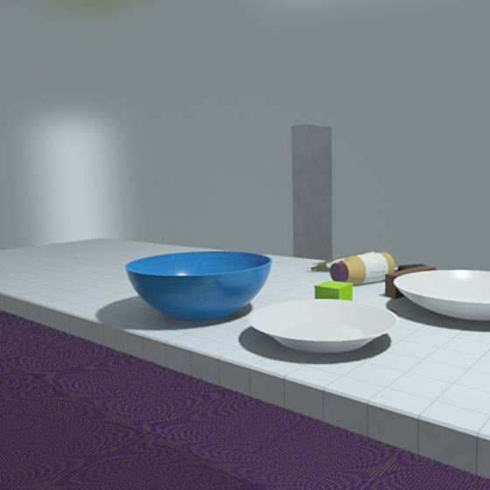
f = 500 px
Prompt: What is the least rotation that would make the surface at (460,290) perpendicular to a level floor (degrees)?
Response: 61

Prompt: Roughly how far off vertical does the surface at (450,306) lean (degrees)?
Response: 46

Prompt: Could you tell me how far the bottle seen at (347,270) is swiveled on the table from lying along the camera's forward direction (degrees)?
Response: 63

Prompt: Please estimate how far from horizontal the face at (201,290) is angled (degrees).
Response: 68

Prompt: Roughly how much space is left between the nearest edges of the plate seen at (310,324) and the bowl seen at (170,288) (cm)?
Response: 2.5

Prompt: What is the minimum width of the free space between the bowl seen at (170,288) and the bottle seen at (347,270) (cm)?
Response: 13.7

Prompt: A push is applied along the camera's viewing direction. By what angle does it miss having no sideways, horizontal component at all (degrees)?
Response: 82

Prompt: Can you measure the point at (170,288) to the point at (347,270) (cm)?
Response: 30.7

